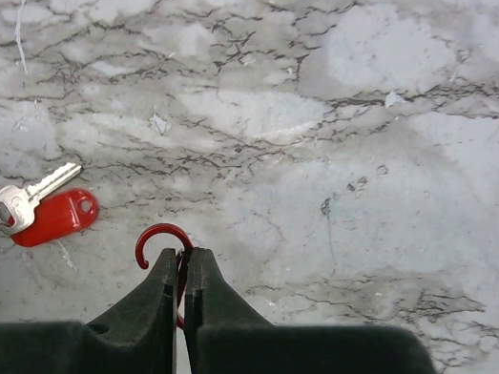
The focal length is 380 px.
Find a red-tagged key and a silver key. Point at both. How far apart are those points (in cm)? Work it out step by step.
Red-tagged key: at (70, 212), depth ≈ 19.6 cm
Silver key: at (21, 202), depth ≈ 19.6 cm
Offset in the image plane ≈ 2.6 cm
Depth offset = 19.6 − 19.6 = 0.0 cm
Distance = √(offset in the image plane² + depth offset²) = √(2.6² + 0.0²) = 2.6 cm
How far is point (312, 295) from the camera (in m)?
0.208
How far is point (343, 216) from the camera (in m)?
0.203
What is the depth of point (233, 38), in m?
0.190
